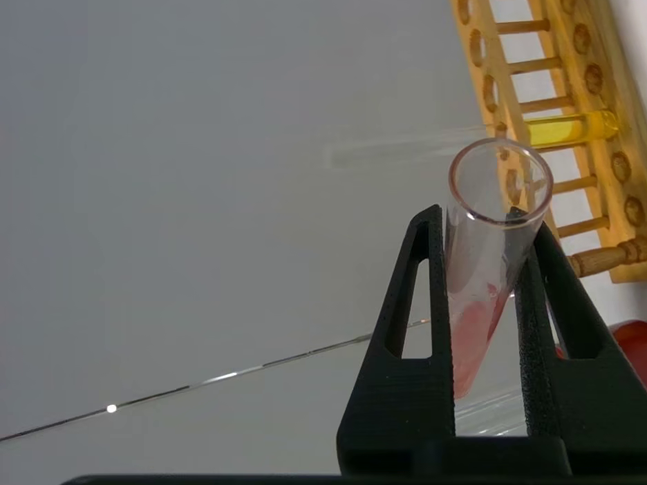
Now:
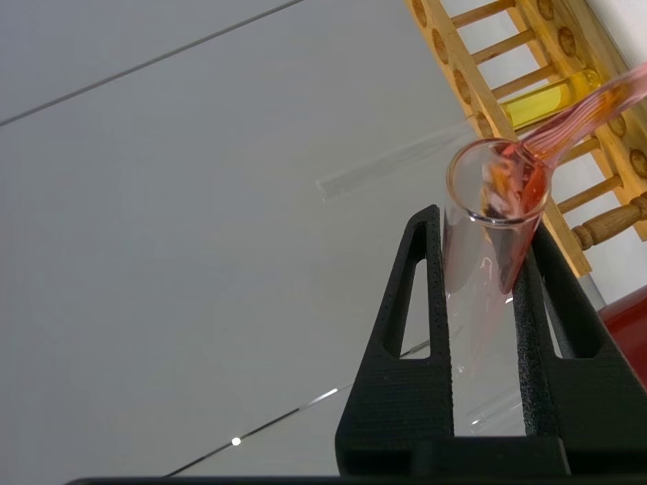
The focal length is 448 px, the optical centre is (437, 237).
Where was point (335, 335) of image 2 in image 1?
[280, 309]
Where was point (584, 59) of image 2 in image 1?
[607, 100]
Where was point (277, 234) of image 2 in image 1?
[241, 191]
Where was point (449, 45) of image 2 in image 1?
[488, 50]
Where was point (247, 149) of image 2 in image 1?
[228, 94]
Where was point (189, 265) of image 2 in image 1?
[134, 201]
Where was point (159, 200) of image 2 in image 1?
[114, 122]
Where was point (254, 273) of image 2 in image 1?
[205, 226]
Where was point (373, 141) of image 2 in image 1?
[364, 121]
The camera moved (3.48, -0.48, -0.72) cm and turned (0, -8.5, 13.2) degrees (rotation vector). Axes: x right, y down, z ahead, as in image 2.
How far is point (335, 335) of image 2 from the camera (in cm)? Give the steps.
Same point in image 1: (280, 309)
Lens distortion: small
With the camera's turn undone = (280, 309) rotated by (0, 8.5, -13.2) degrees = (370, 332)
Disparity in x = 370 - 335 = 35 px
Pixels from centre = 370 - 437 = -67 px
Depth = (focal length * move right - pixels from centre * move ahead) / disparity = (448 * 3.48 - (-67) * (-0.72)) / 35 = (1559.04 - 48.24) / 35 = 1510.8 / 35 = 43.2 cm
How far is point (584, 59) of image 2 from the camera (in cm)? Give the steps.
Same point in image 1: (607, 100)
Lens distortion: small
With the camera's turn undone = (607, 100) rotated by (0, 8.5, -13.2) degrees = (648, 46)
Disparity in x = 648 - 584 = 64 px
Pixels from centre = 648 - 437 = 211 px
Depth = (focal length * move right - pixels from centre * move ahead) / disparity = (448 * 3.48 - 211 * (-0.72)) / 64 = (1559.04 - (-151.92)) / 64 = 1710.96 / 64 = 26.7 cm
